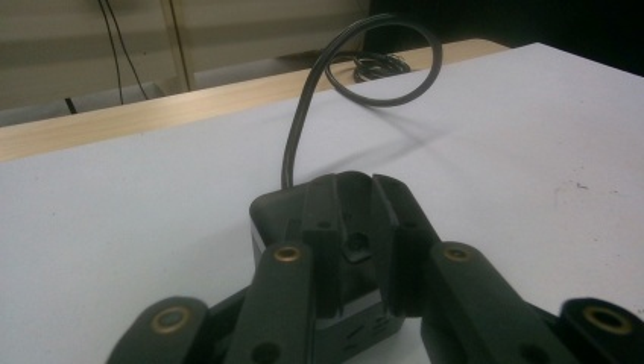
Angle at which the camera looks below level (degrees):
41
